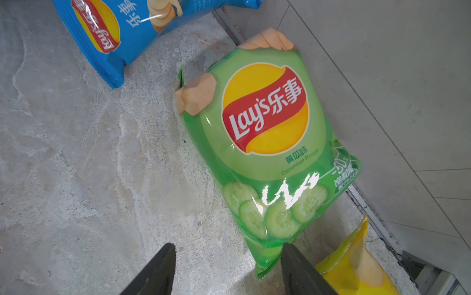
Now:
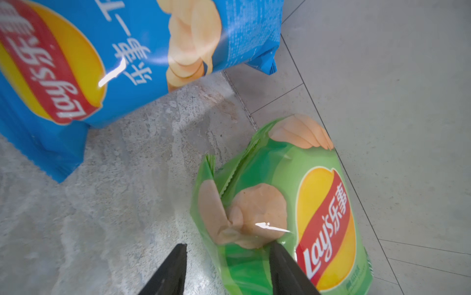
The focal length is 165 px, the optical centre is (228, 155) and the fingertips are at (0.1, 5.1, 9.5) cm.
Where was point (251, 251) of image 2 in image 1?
[194, 115]
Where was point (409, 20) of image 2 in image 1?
out of view
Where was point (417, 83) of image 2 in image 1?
out of view
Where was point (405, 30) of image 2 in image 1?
out of view
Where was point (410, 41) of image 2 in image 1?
out of view
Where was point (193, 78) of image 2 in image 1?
[168, 18]
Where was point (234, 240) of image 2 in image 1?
[183, 108]
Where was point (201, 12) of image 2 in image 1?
out of view
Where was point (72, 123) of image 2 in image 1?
[110, 53]
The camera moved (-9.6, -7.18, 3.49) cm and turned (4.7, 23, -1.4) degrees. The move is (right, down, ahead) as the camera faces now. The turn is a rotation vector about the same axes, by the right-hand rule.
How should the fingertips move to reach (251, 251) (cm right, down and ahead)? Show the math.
Match in image 1: (194, 115)
Lens distortion: small
Without the rotation = (194, 115) rotated by (-4.7, -23, 1.4) degrees = (117, 121)
Parallax in x = 117 - 251 = -134 px
Pixels from centre = 117 - 228 = -111 px
Depth = (focal length × move right - pixels from centre × move ahead) / parallax = (165 × (-9.6) - (-111) × 3.49) / (-134) = (-1584 - (-387.39)) / (-134) = -1196.61 / (-134) = 8.9 cm
Right of the camera ≈ 1.2 cm
Down from the camera ≈ 4.8 cm
Offset = (right, down, depth) - fingertips = (1.2, 4.8, 8.9) - (0.1, 5.1, 9.5) = (1.1, -0.3, -0.6) cm
Between the fingers? yes
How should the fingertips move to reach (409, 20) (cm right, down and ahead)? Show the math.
Match in image 1: out of view, so can't triangulate
Estimated depth ≈ 11.9 cm
Right of the camera ≈ 13.0 cm
Down from the camera ≈ -9.1 cm
Offset = (right, down, depth) - fingertips = (13.0, -9.1, 11.9) - (0.1, 5.1, 9.5) = (12.9, -14.2, 2.4) cm
Between the fingers? no
